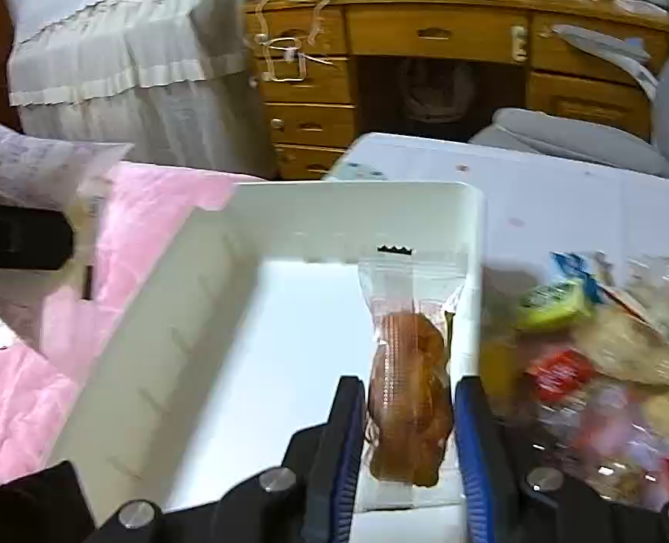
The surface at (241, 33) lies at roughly 1.38 metres from the camera.
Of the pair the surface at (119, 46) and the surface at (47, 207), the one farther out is the surface at (119, 46).
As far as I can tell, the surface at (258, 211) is 0.42 metres from the camera.
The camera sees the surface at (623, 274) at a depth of 0.36 metres.
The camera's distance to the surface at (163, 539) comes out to 0.07 metres.
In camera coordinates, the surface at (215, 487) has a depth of 0.30 metres.
